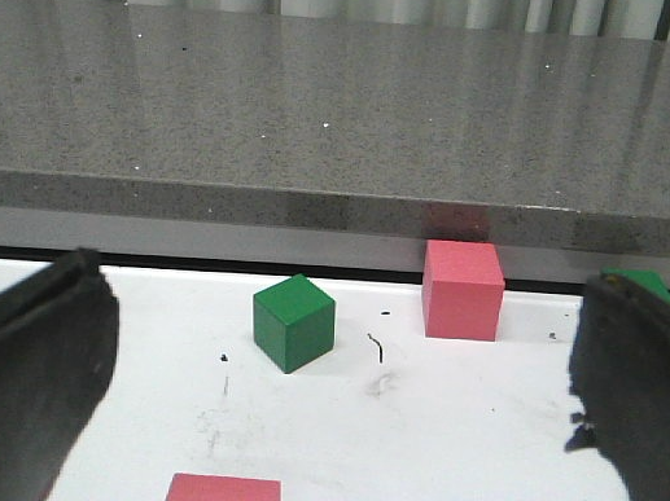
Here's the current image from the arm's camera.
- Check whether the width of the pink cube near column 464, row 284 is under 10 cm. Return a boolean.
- true
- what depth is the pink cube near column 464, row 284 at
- 51.8 cm
